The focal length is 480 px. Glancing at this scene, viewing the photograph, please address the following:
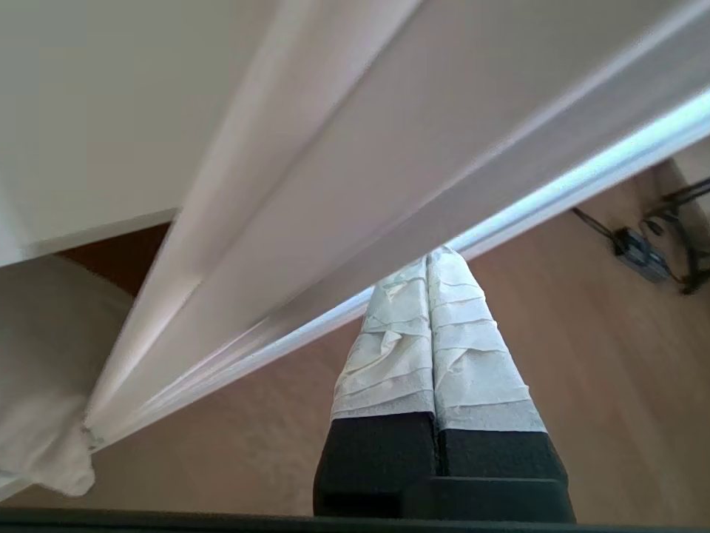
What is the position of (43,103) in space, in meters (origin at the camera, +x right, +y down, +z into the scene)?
(-0.173, -0.091, 0.273)

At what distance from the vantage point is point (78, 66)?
0.291 meters

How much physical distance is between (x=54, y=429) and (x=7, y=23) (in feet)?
1.326

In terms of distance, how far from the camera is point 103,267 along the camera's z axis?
588 millimetres

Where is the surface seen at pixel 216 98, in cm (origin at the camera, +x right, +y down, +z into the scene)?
(-10.0, -12.1, 35.3)

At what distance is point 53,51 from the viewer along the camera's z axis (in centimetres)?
28.6

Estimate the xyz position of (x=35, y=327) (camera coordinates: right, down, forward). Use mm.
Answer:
(-346, 66, 530)

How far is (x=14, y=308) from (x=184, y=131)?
0.346 metres

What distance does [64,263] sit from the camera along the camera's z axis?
1.855 feet

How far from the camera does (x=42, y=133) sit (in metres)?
0.272

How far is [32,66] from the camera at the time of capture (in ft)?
0.905

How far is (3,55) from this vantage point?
0.893 ft

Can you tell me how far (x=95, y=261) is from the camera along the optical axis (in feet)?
1.918

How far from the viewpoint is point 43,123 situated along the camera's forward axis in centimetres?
27.2
